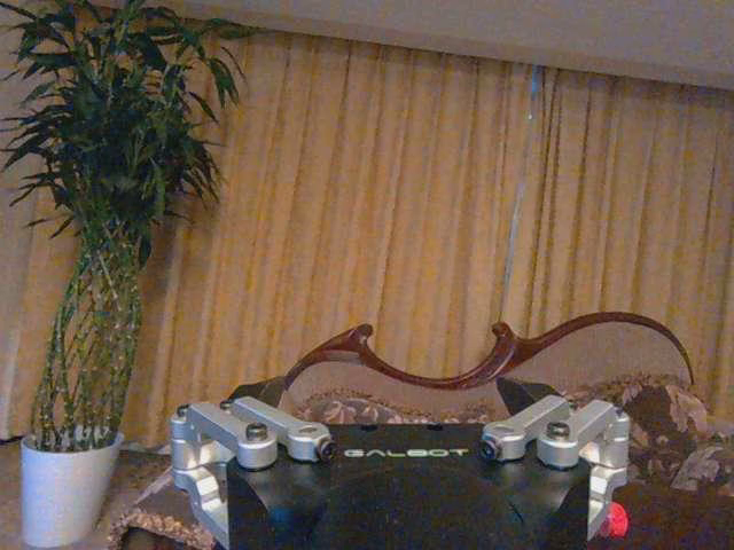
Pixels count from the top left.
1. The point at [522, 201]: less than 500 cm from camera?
yes
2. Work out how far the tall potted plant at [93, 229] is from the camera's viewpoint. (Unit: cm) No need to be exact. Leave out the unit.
164
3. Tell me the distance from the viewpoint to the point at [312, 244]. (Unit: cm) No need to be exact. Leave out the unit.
235
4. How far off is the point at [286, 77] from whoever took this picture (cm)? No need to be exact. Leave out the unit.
237
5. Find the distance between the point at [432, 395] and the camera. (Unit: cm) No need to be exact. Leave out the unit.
173
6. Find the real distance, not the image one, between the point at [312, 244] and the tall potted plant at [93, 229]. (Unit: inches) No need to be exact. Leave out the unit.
40
